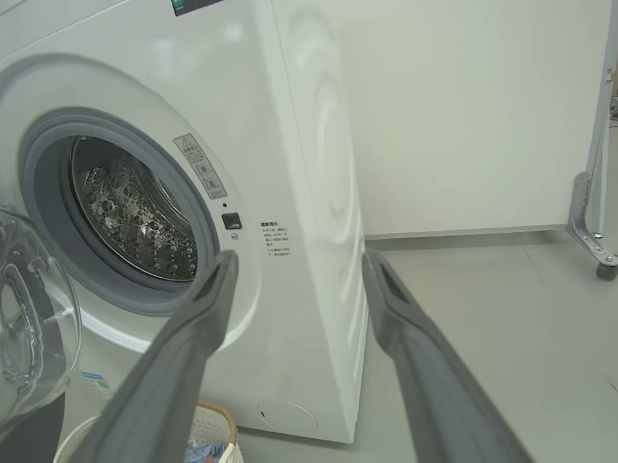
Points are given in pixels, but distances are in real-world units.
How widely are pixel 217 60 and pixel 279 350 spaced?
0.341m

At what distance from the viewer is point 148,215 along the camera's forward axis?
70.4 centimetres

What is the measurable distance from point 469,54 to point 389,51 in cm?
18.0

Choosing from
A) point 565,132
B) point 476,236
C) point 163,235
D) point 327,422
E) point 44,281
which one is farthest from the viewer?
point 476,236

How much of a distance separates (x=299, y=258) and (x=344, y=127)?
1.105 feet

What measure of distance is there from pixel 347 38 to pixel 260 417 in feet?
2.787

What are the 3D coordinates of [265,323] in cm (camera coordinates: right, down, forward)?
(-5.7, 12.0, 40.1)

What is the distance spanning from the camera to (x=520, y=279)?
81.5 cm

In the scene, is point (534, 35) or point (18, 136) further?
point (534, 35)

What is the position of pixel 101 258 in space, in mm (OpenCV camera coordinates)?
(-371, 47, 535)

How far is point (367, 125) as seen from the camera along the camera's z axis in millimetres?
873

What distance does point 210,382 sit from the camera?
0.483 metres

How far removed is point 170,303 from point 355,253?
35.3cm

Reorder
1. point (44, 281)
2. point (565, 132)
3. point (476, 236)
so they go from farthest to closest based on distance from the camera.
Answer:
1. point (476, 236)
2. point (565, 132)
3. point (44, 281)

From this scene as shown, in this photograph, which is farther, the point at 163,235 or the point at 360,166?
the point at 360,166

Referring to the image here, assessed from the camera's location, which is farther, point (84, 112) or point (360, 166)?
point (360, 166)

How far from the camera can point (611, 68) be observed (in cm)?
74.0

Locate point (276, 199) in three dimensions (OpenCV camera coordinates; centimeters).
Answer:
(-3.5, -3.4, 32.9)

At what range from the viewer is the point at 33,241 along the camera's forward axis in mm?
359

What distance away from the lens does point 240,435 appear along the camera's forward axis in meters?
0.554

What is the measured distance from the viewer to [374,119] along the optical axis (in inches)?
34.08

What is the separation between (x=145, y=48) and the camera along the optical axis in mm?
288

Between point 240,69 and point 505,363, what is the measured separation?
2.208 ft
